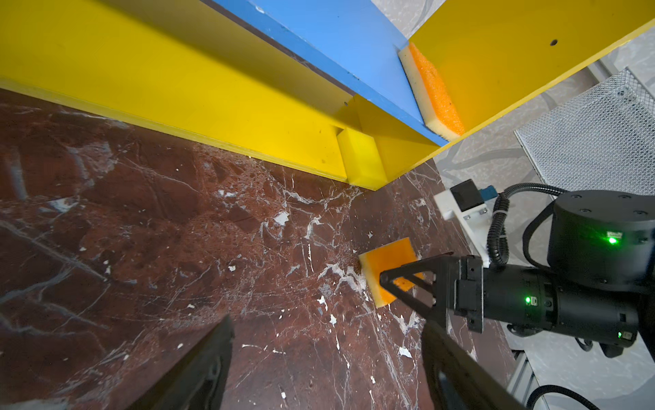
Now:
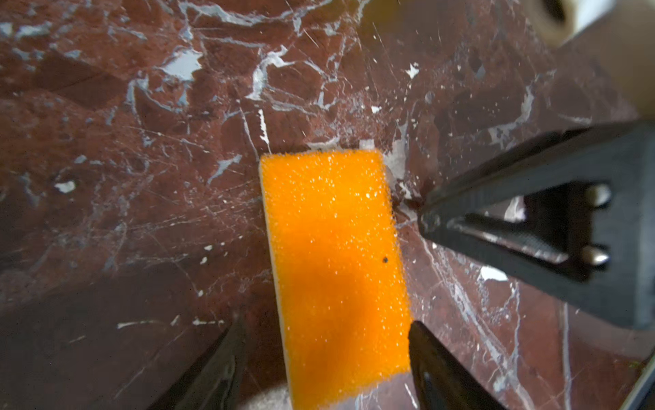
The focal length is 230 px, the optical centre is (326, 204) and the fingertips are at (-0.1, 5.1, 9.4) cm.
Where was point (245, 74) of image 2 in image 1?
[304, 226]
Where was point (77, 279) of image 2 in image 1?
[230, 316]
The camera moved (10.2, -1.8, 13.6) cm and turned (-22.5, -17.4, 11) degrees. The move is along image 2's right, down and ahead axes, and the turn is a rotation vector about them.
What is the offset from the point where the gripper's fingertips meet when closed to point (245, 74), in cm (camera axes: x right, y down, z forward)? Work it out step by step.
In image 1: (304, 226)
Lens distortion: small
With the camera's turn undone = (304, 226) rotated by (22.5, 17.4, -11) degrees = (371, 130)
Parallax in x = 371 - 245 = 126 px
Pixels from centre = 371 - 326 = 45 px
Depth = (focal length * move right - pixels from centre * move ahead) / parallax = (230 * 10.2 - 45 * 13.6) / 126 = (2346 - 612) / 126 = 1734 / 126 = 13.8 cm
Right of the camera ~ -4.8 cm
Down from the camera ~ -7.2 cm
Offset = (right, down, depth) - fingertips = (-4.8, -7.2, 13.8) - (-0.1, 5.1, 9.4) = (-4.7, -12.3, 4.4) cm
Between the fingers? no
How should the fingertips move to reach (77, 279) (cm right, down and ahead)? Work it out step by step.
In image 1: (230, 316)
Lens distortion: small
With the camera's turn undone = (230, 316) rotated by (22.5, 17.4, -11) degrees = (322, 222)
Parallax in x = 322 - 77 = 245 px
Pixels from centre = 322 - 326 = -4 px
Depth = (focal length * move right - pixels from centre * move ahead) / parallax = (230 * 10.2 - (-4) * 13.6) / 245 = (2346 - (-54.4)) / 245 = 2400.4 / 245 = 9.8 cm
Right of the camera ~ -10.6 cm
Down from the camera ~ 3.0 cm
Offset = (right, down, depth) - fingertips = (-10.6, 3.0, 9.8) - (-0.1, 5.1, 9.4) = (-10.5, -2.1, 0.4) cm
Between the fingers? no
